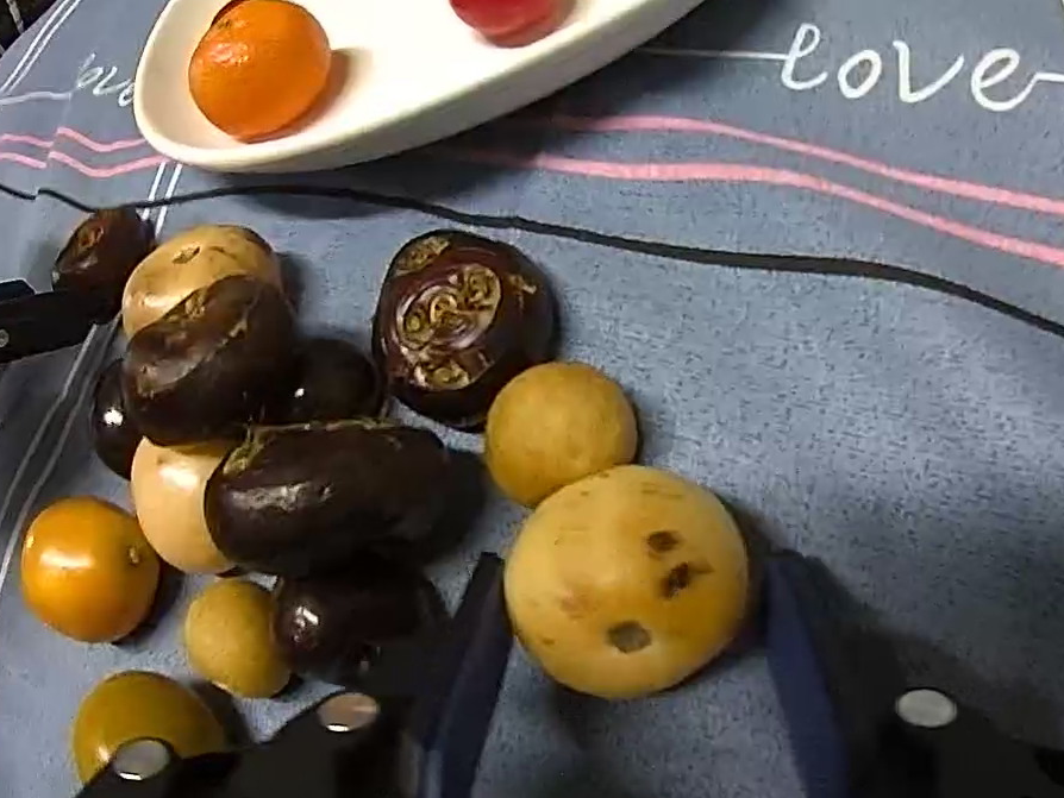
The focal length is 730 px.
The olive-yellow fruit at pixel (626,578) stays put; if you carried the white plate at pixel (401,14) there, would you move it right or left across the image?
[A] right
[B] left
Answer: A
To get the olive-yellow fruit at pixel (626,578) to the white plate at pixel (401,14), which way does it have to go in the frame: down or up?
[A] down
[B] up
Answer: B
Is the olive-yellow fruit at pixel (626,578) under 2 cm wide?
[A] No
[B] Yes
Answer: A
To get the white plate at pixel (401,14) over to the olive-yellow fruit at pixel (626,578), would it have to move closer to the camera or farther from the camera?
[A] closer
[B] farther
Answer: A
